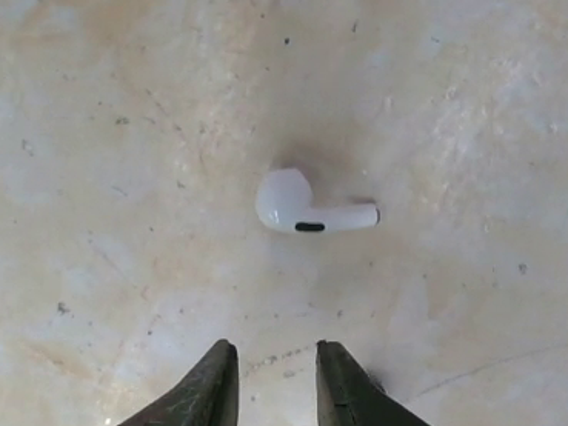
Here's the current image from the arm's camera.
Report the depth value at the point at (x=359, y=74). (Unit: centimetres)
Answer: 15 centimetres
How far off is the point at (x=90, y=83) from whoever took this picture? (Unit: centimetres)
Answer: 16 centimetres
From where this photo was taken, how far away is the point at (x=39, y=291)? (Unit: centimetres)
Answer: 19 centimetres
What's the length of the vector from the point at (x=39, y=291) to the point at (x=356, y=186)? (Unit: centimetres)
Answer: 10 centimetres
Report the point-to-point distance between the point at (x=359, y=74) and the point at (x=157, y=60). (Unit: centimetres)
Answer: 5 centimetres
